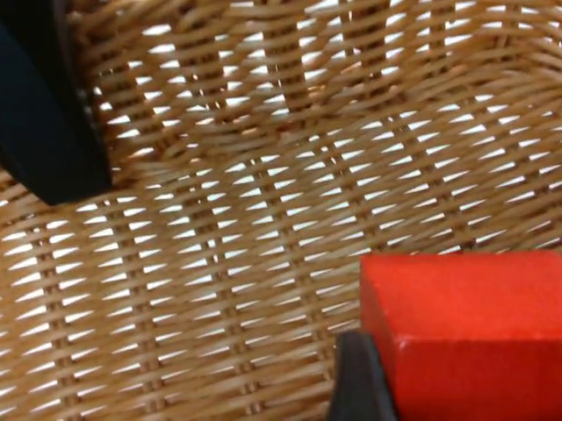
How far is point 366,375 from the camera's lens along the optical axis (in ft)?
0.30

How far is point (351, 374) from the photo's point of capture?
3.68 inches

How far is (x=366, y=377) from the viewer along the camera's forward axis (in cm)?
9.1
